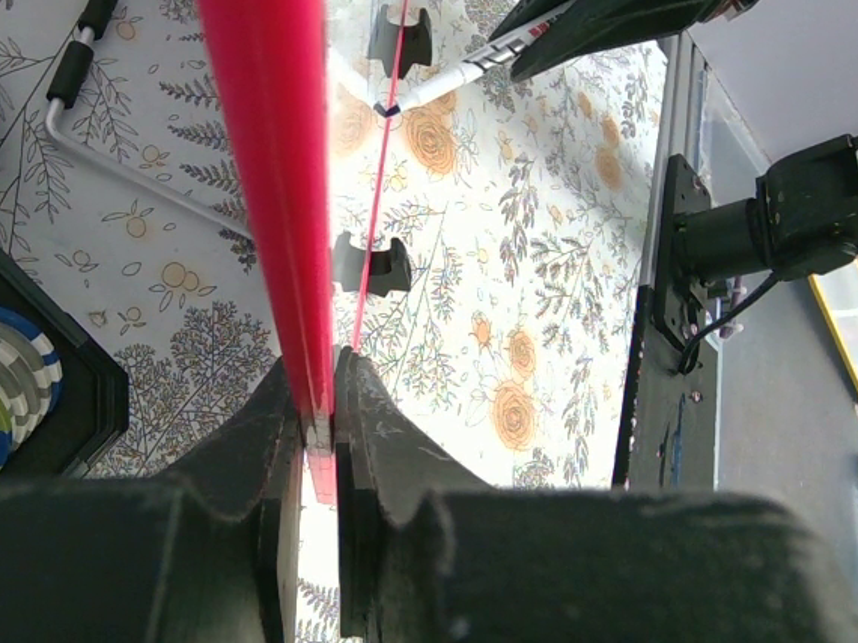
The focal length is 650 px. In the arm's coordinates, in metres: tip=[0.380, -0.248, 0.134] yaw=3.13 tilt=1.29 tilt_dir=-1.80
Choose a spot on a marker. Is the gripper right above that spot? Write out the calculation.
Marker: pixel (498, 53)
Going straight down, the gripper lands at: (133, 426)
Gap right in the image: about 0.096 m
Gap up in the image: about 0.148 m
Image right, in the arm's axes = (cos(yaw), sin(yaw)) = (cos(3.13), sin(3.13)) = (-1.000, 0.012)
Image up, in the arm's axes = (-sin(yaw), cos(yaw)) = (-0.012, -1.000)
Move = gap right * image right + gap up * image up = 0.096 * (-1.000, 0.012) + 0.148 * (-0.012, -1.000) = (-0.098, -0.147) m
Goal = tip + move = (0.380, -0.248) + (-0.098, -0.147) = (0.282, -0.395) m
Distance to move = sqrt((-0.098)^2 + (-0.147)^2) = 0.177 m
Lined up (within 0.02 m)? 0.177 >= 0.02, so no
